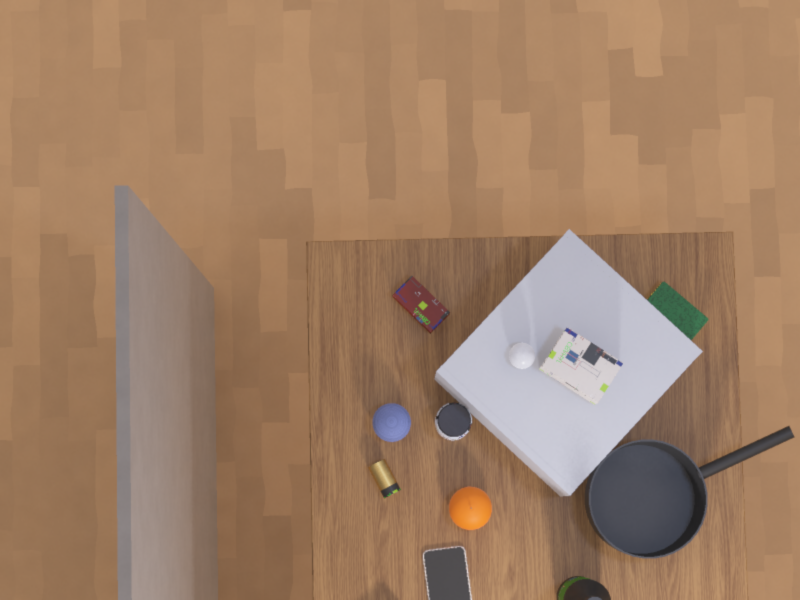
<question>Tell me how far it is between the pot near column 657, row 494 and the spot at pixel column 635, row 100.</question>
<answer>3.8 feet</answer>
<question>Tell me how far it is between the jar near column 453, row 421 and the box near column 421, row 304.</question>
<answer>0.7 feet</answer>
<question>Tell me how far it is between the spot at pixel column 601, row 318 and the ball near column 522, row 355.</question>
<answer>0.5 feet</answer>
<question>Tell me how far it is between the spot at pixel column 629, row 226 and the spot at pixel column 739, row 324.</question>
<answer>1.0 feet</answer>
